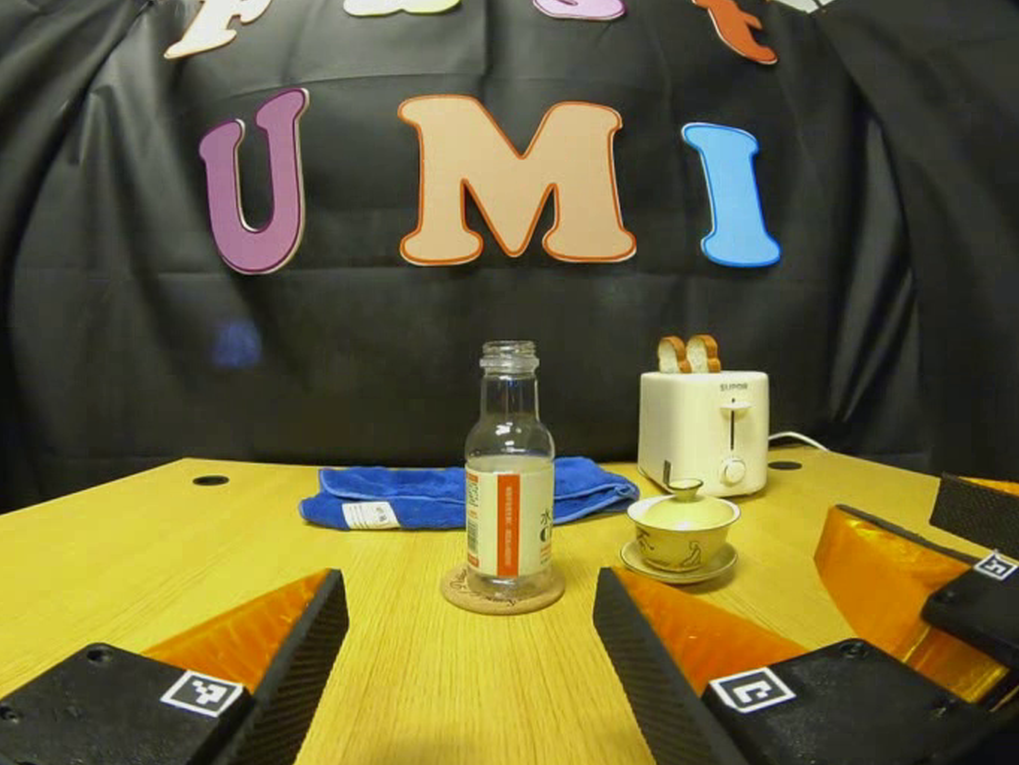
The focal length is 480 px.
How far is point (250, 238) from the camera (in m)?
0.65
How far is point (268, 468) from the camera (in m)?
0.69
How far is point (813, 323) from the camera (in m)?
0.66
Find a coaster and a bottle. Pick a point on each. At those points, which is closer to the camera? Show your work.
Coaster: pixel (459, 581), depth ≈ 32.1 cm
Bottle: pixel (511, 447), depth ≈ 29.1 cm
Comparison: 29.1 < 32.1
Answer: bottle
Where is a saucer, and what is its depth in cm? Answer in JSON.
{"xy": [717, 567], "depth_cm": 28.0}
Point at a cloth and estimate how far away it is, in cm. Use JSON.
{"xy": [419, 492], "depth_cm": 49.6}
